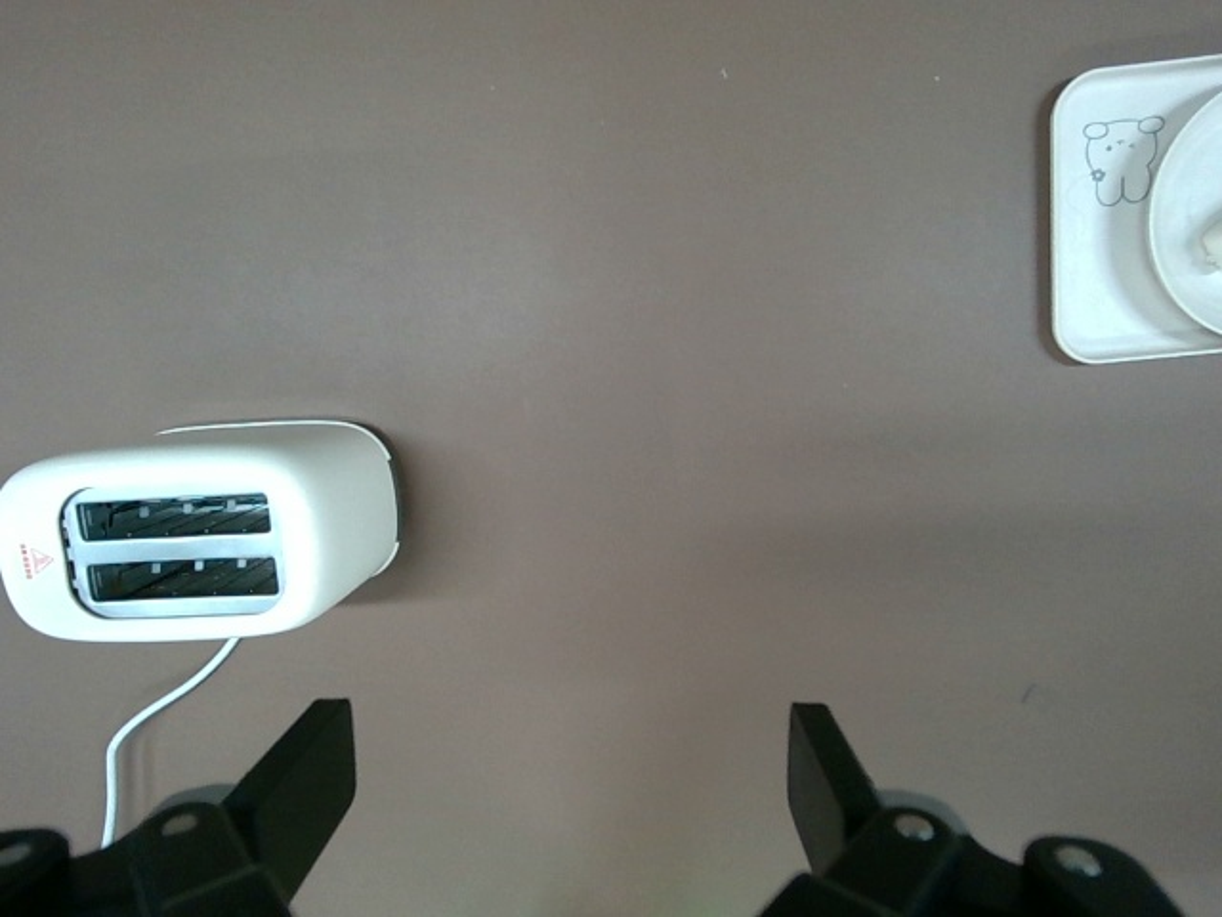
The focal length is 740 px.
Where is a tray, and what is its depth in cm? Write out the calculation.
Position in the image: (1093, 268)
Edge pixels: (1136, 65), (1136, 360)
Size in the image = 360 - 65 = 295 px
Real size ≈ 22.1 cm
Distance from the camera = focal length * real size / size in the image = 740 * 22.1 / 295 = 55.4 cm
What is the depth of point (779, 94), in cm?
57.3
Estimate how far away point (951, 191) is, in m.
0.58
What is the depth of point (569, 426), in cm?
61.8
